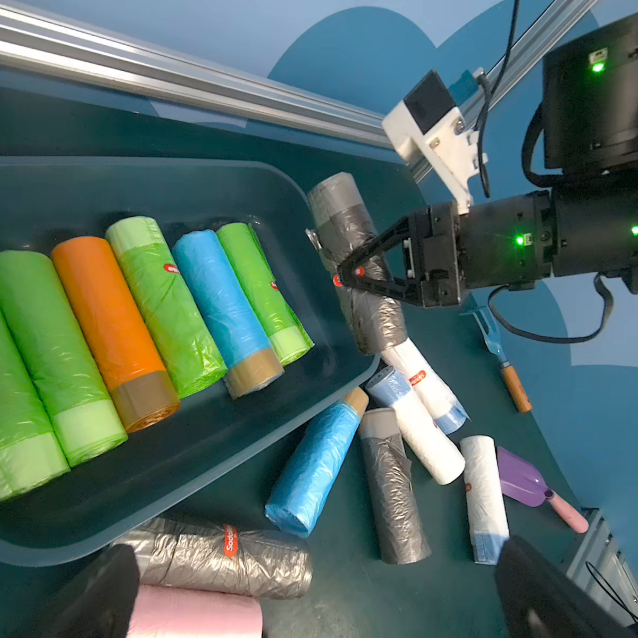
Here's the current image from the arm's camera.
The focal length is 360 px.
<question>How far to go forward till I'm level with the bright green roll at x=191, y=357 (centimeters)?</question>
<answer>The bright green roll at x=191, y=357 is 18.3 cm ahead.</answer>
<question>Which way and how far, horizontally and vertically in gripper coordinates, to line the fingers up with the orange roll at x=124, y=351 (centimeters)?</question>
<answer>Shift 14.0 cm to the left and 3.6 cm down.</answer>
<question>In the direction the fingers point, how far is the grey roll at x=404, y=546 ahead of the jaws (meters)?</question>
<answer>The grey roll at x=404, y=546 is 0.166 m ahead.</answer>
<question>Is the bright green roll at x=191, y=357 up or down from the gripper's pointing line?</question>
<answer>You'd move down.</answer>
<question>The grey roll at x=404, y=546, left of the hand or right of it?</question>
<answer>I'd say right.</answer>
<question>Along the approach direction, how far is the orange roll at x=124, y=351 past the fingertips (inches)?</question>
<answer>Something like 6.7 in.</answer>
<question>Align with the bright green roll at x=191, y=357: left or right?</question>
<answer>Left!</answer>
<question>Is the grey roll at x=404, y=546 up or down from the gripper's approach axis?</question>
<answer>For pointing at the grey roll at x=404, y=546, the required vertical shift in the gripper's frame is down.</answer>
